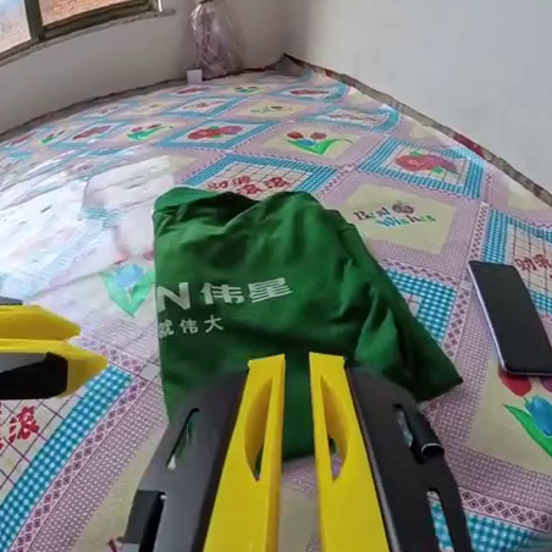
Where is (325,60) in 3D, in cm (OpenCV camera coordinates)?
(22.8, -113.9, 164.7)

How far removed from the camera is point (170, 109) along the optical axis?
4.671ft

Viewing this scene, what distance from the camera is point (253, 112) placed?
4.098 feet

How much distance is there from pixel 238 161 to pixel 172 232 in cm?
38.1

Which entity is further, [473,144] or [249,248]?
[473,144]

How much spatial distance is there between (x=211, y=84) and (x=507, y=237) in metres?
1.73

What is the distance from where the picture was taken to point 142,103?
1.63 meters

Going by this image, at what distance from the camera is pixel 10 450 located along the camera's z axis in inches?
12.78

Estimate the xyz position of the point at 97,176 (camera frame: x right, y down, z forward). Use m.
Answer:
(-0.503, -0.303, 0.913)

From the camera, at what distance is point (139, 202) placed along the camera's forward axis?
74.9 centimetres

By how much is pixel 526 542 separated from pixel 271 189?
0.75 meters

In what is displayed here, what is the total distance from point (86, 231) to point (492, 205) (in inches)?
35.00

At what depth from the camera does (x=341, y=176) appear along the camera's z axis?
779 millimetres

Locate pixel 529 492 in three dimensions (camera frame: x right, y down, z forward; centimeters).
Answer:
(29.4, 23.1, 26.7)

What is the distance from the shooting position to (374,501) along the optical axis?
60mm

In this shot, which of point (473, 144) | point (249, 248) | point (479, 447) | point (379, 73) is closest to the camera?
point (479, 447)

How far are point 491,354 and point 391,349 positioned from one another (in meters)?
0.16

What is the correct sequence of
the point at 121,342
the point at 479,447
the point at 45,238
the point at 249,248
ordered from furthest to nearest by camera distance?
the point at 45,238, the point at 249,248, the point at 121,342, the point at 479,447

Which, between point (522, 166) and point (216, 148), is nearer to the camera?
point (522, 166)

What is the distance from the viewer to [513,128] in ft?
2.32

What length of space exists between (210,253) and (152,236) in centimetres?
18.8

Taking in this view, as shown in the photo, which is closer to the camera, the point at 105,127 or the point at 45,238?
the point at 45,238

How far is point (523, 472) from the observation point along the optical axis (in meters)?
0.28
